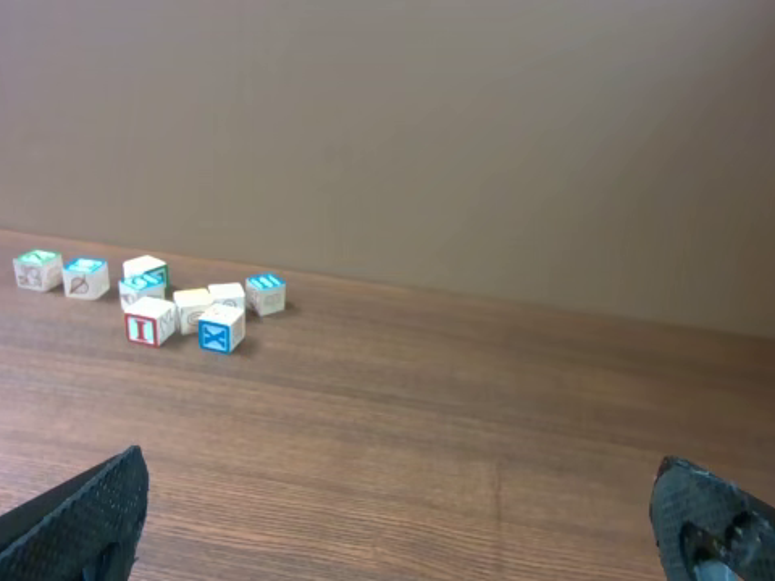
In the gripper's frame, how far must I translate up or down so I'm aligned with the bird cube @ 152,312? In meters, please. down: 0.134
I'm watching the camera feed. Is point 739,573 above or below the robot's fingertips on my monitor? below
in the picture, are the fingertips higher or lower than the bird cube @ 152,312 lower
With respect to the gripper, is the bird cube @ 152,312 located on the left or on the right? left
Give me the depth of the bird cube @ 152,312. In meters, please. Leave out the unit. 0.449
